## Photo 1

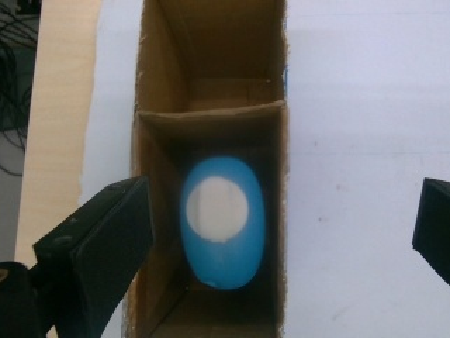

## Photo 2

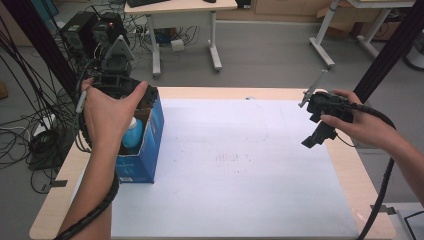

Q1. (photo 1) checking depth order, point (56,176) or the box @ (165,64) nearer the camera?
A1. box @ (165,64)

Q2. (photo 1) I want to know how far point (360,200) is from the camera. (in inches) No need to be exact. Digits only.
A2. 13

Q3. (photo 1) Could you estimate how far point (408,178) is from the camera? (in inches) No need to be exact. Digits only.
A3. 13

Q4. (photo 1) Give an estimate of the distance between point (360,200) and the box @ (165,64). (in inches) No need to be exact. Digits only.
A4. 10

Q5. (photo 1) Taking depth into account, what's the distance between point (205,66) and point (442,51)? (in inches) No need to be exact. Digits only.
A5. 12

